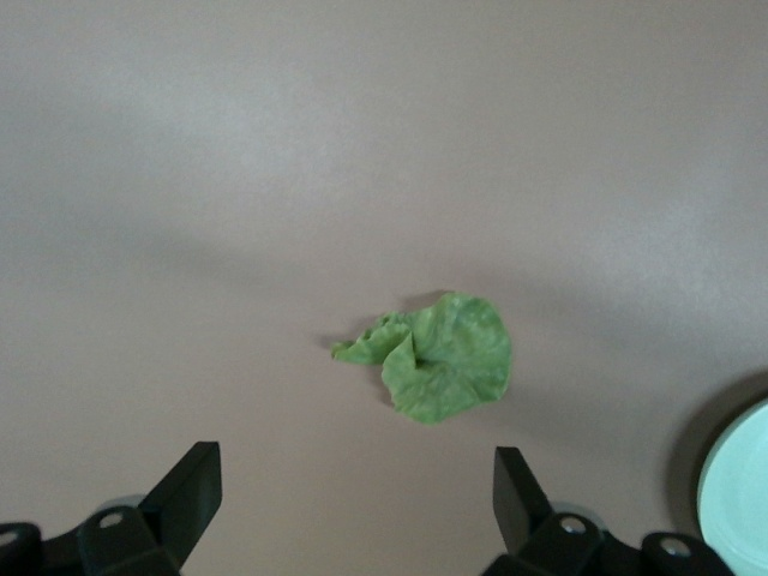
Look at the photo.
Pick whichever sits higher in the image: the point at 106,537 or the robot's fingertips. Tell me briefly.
The robot's fingertips are higher in the image.
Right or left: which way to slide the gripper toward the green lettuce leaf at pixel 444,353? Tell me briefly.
That's right.
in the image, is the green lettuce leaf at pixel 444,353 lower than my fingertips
No.
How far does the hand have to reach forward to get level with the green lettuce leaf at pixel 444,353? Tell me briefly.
Around 21.0 cm to go.
